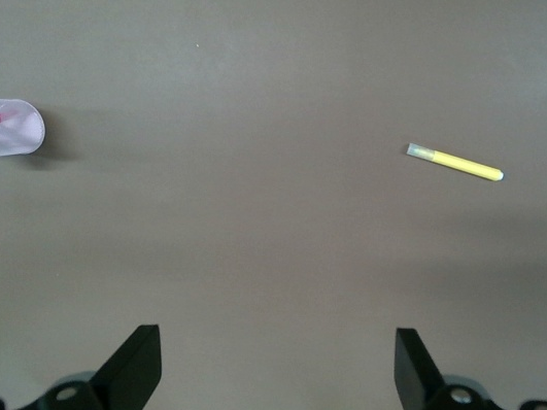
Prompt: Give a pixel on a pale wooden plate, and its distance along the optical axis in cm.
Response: The camera can't see the pale wooden plate from here.

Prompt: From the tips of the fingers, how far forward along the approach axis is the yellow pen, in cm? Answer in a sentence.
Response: Looking down the gripper's axis, the fingertips are behind the yellow pen by 38.5 centimetres.

